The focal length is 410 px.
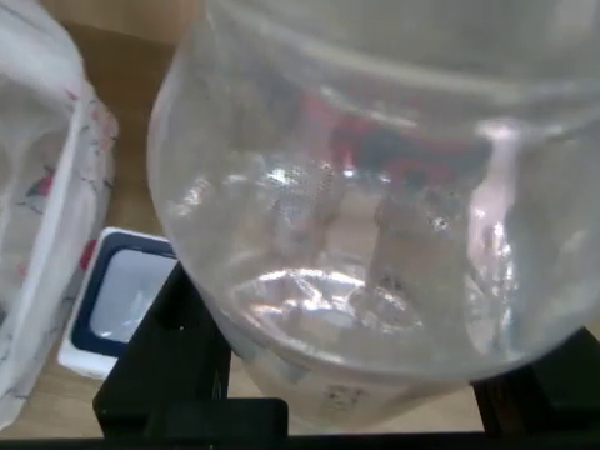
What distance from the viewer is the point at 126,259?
0.36 m

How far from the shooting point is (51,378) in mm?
355

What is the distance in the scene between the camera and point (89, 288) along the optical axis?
349mm

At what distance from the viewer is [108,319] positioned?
343mm

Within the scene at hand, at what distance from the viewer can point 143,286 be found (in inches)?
14.00

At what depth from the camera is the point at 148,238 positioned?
37.1cm

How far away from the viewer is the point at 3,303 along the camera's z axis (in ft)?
1.21

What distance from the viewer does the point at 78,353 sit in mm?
329

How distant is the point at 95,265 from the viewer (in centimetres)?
35.7
